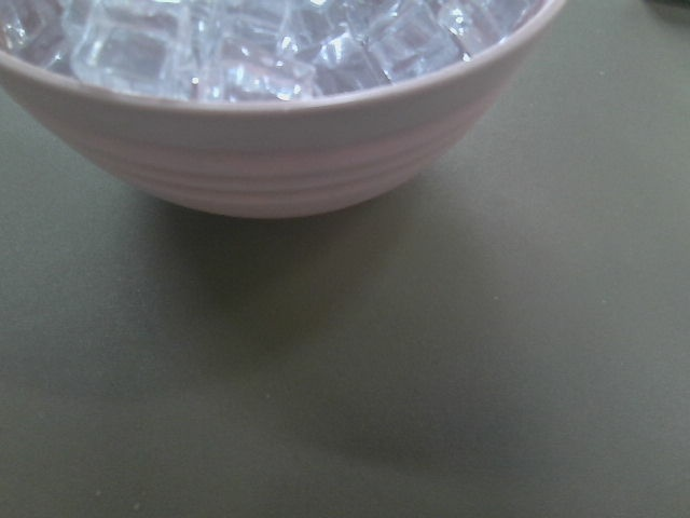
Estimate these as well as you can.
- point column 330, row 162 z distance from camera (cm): 11.4
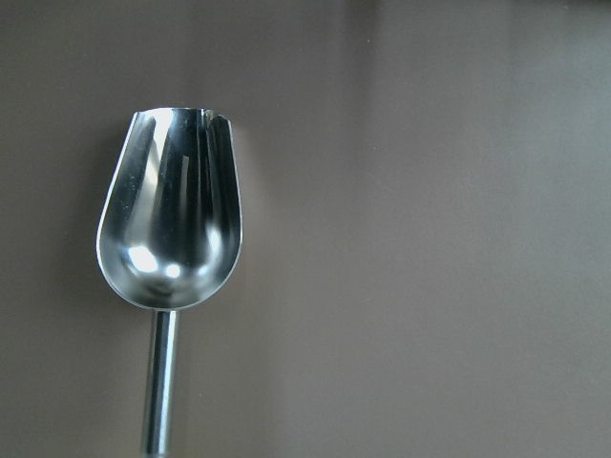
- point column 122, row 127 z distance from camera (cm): 33.1
